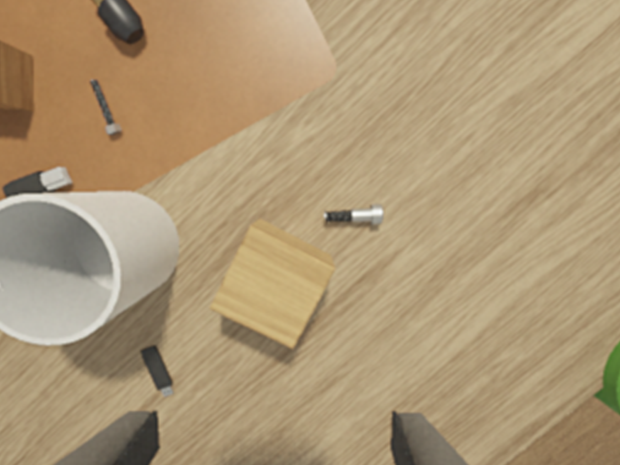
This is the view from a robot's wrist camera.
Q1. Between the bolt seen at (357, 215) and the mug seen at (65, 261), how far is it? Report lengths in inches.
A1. 8.2 inches

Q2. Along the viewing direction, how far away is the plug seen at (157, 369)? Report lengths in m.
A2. 0.336 meters

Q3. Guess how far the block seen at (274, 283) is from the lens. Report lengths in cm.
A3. 27.4 centimeters

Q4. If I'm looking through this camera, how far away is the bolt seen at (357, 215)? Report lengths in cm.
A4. 31.7 centimeters

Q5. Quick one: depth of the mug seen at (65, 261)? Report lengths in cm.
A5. 31.1 centimeters

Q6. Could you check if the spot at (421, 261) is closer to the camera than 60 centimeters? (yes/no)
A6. yes

